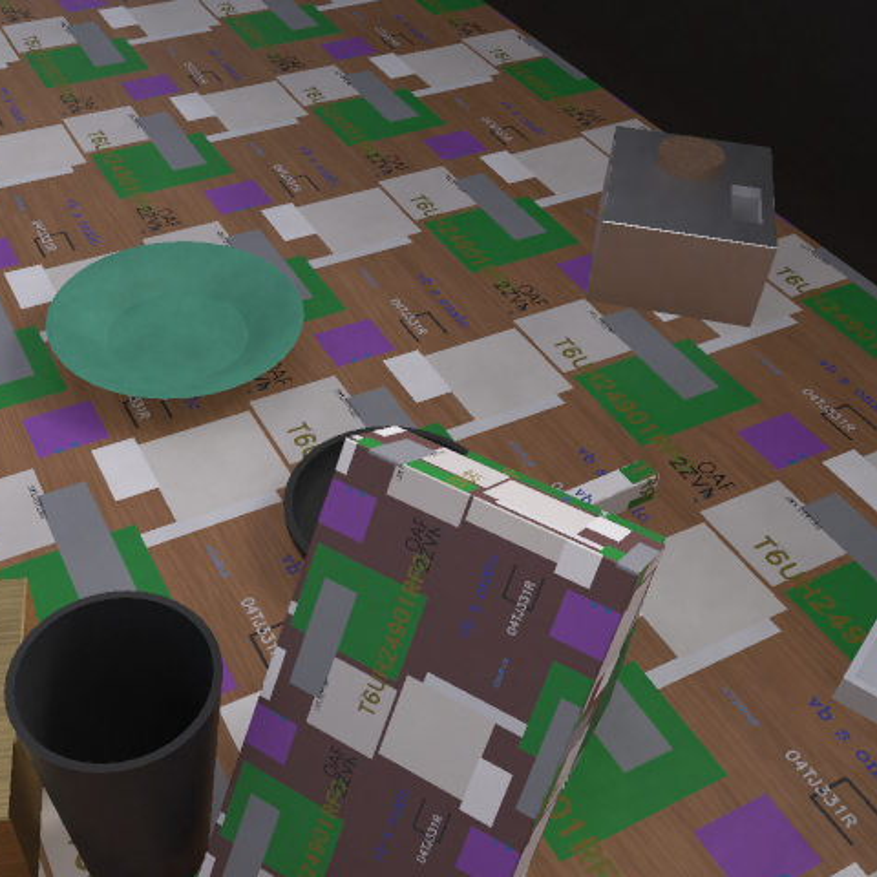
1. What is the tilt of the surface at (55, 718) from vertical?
about 5 degrees
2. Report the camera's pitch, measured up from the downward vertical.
about 47 degrees
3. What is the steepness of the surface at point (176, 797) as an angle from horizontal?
about 85 degrees
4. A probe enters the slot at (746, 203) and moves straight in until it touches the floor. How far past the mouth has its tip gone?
about 7 millimetres
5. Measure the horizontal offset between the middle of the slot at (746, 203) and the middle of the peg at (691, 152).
about 53 millimetres
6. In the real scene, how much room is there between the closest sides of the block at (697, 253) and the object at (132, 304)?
about 179 millimetres
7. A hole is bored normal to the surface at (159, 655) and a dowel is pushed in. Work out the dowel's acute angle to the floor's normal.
about 85 degrees
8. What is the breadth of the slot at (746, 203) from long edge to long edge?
about 18 millimetres
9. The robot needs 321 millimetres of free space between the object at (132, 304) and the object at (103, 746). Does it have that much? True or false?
false
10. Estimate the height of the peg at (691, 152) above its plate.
about 8 millimetres
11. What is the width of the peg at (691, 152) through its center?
about 41 millimetres
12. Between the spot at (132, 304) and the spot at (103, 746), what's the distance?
about 321 millimetres
